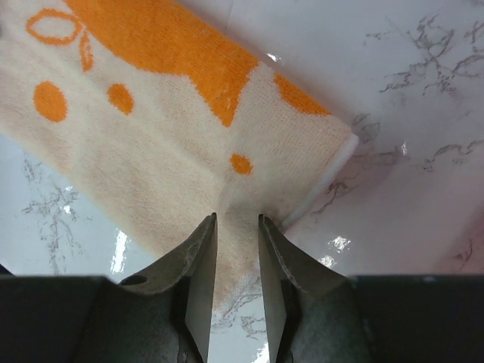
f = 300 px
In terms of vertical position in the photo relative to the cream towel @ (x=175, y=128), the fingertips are further down.
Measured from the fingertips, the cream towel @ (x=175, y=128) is 5.8 cm away.
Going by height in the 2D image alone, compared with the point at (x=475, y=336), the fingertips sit higher.
